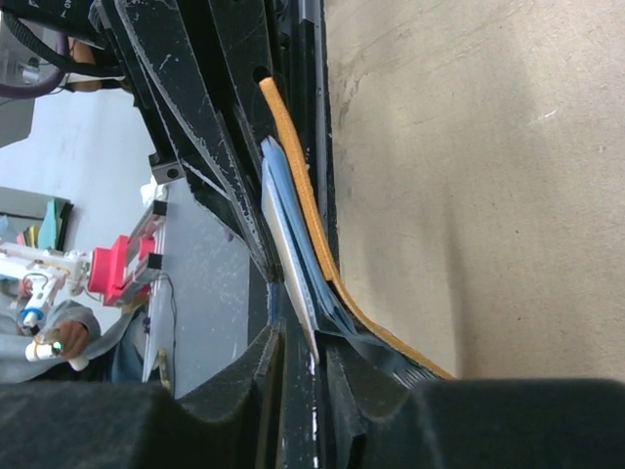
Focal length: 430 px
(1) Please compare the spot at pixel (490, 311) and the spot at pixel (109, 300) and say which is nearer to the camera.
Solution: spot at pixel (490, 311)
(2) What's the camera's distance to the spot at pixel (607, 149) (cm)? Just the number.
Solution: 17.1
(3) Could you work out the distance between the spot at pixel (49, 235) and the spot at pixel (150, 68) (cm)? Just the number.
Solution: 264.1
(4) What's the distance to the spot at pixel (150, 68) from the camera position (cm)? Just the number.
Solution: 16.3
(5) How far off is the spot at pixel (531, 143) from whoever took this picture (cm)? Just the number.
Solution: 20.0
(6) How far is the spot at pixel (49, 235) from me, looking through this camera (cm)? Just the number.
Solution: 237.6
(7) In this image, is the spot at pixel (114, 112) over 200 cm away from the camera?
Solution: yep
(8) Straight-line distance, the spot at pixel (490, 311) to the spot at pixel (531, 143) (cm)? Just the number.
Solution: 8.2
